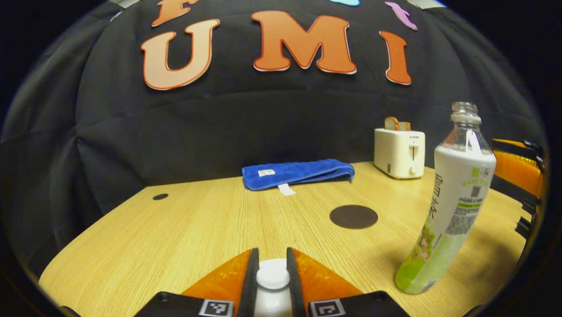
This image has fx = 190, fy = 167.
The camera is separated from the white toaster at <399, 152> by 0.47 m.
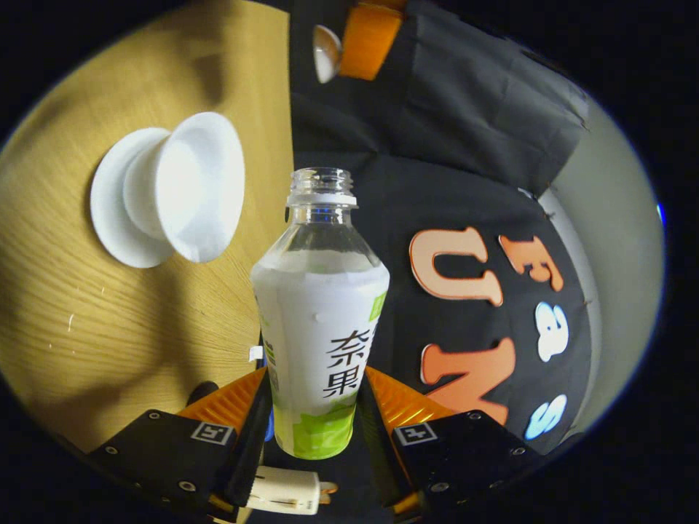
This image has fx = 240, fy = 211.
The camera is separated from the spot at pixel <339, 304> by 0.08 m.
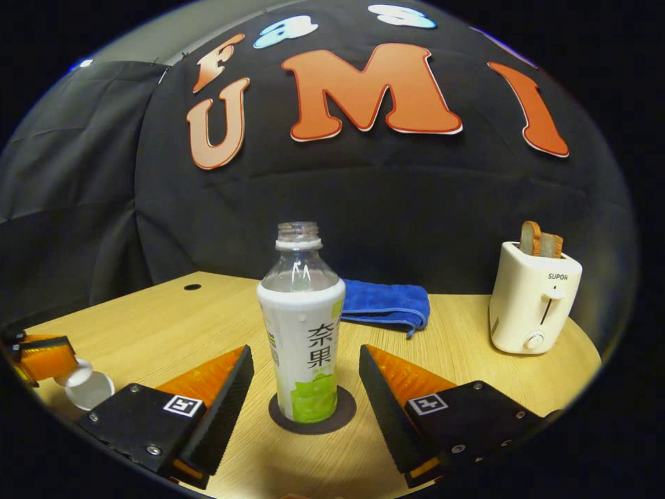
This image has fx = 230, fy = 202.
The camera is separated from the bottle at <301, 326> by 0.12 m.
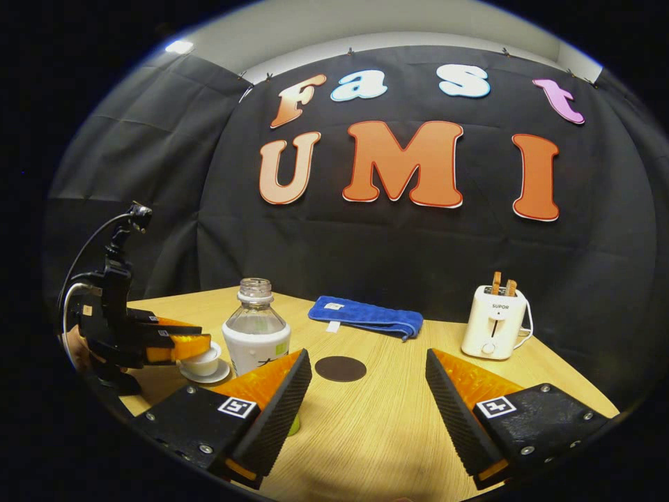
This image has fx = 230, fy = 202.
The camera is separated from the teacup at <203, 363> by 0.24 m.
